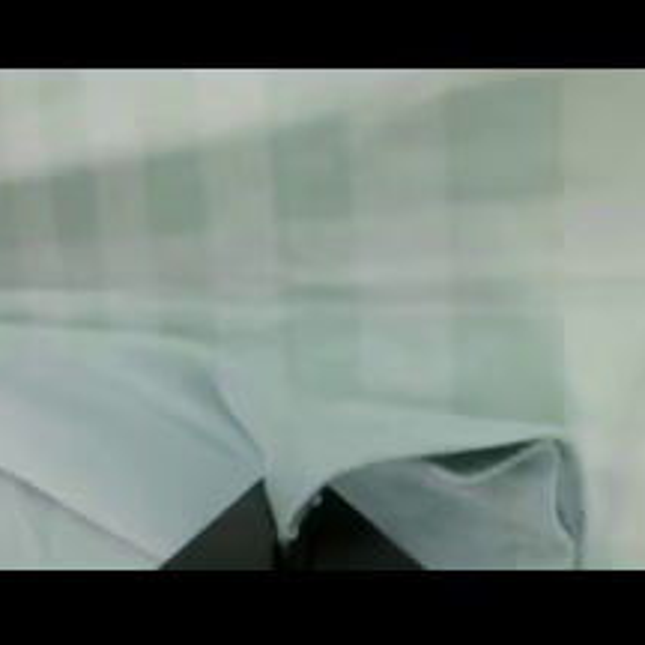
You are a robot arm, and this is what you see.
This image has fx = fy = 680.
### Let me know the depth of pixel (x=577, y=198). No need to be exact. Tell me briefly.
Looks like 23 cm.

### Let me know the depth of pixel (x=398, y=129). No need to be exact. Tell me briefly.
Looks like 27 cm.

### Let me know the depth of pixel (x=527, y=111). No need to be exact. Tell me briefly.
Looks like 24 cm.

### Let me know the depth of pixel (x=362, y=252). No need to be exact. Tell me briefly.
Looks like 28 cm.

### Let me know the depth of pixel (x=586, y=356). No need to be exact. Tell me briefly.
Looks like 24 cm.

